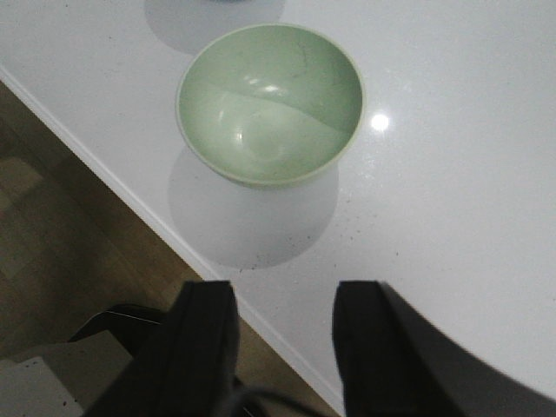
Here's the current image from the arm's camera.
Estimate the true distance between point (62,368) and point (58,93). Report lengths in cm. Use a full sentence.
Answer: Between point (62,368) and point (58,93), the distance is 49.5 centimeters.
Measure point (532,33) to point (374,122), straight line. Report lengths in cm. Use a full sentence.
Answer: A straight line from point (532,33) to point (374,122) would be 17.9 centimeters long.
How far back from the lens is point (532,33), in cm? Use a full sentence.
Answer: The range from the camera to point (532,33) is 39.9 centimeters.
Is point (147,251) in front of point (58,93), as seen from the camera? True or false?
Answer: false
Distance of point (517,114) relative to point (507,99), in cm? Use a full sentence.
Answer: The real-world distance between point (507,99) and point (517,114) is approximately 1.6 centimeters.
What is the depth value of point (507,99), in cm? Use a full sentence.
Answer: Along the camera's viewing axis, point (507,99) is 37.4 centimeters out.
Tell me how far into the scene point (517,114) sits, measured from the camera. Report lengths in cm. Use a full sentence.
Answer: The distance from the camera to point (517,114) is 36.9 centimeters.
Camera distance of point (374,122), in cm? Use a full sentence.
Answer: The distance between the camera and point (374,122) comes out to 36.8 centimeters.
